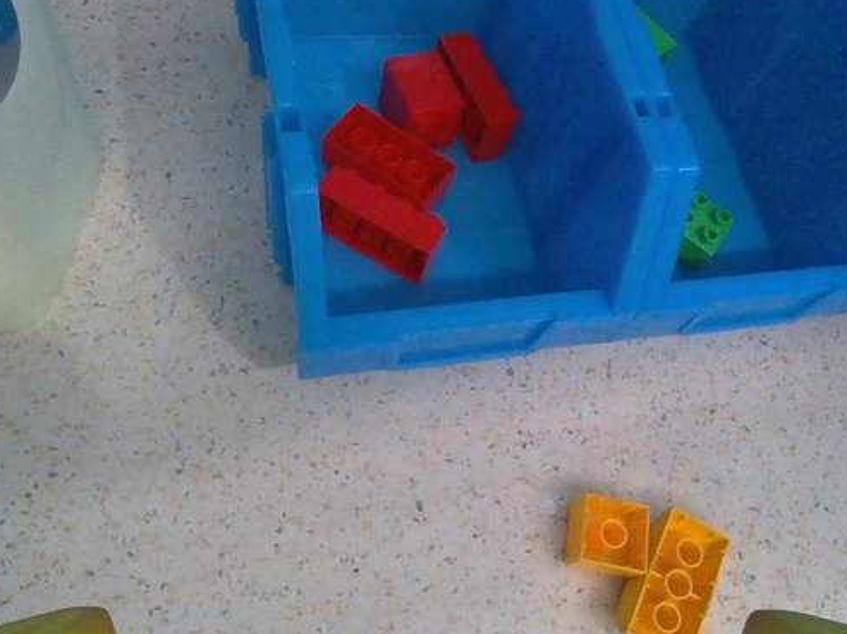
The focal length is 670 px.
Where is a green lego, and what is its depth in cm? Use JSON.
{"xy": [708, 229], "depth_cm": 36.4}
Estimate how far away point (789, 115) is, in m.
0.377
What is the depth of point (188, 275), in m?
0.332
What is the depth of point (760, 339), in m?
0.379
